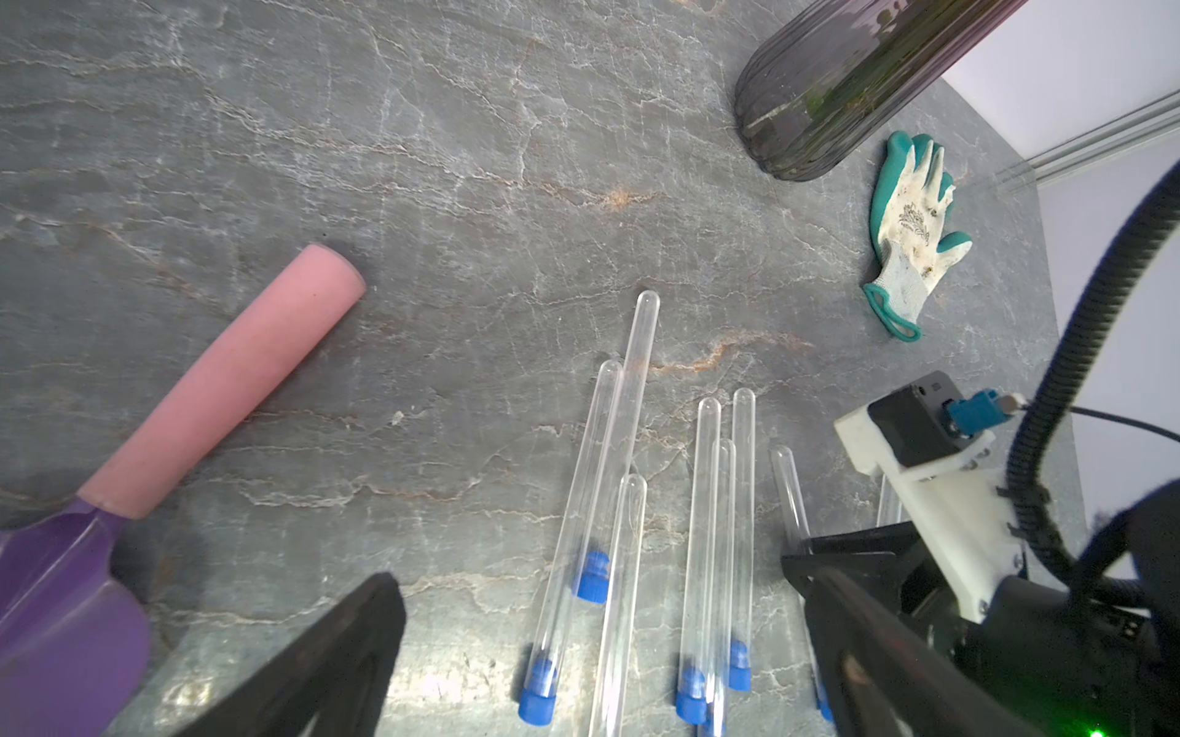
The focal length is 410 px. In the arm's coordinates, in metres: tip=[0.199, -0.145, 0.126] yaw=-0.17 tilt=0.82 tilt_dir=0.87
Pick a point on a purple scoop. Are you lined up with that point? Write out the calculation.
Purple scoop: at (218, 384)
Going straight down, the gripper lands at: (479, 529)
Error right in the picture: about -0.095 m
Error up in the picture: about 0.053 m
Picture right, in the arm's axes = (cos(yaw), sin(yaw)) = (cos(-0.17), sin(-0.17)) = (0.986, -0.169)
Picture up, in the arm's axes = (-sin(yaw), cos(yaw)) = (0.169, 0.986)
Move = error right * picture right + error up * picture up = -0.095 * (0.986, -0.169) + 0.053 * (0.169, 0.986) = (-0.085, 0.068) m
Target = tip + move = (0.199, -0.145) + (-0.085, 0.068) = (0.114, -0.077) m
Distance to move = sqrt((-0.085)^2 + 0.068^2) = 0.109 m
Lined up (within 0.02 m)? 0.109 >= 0.02, so no
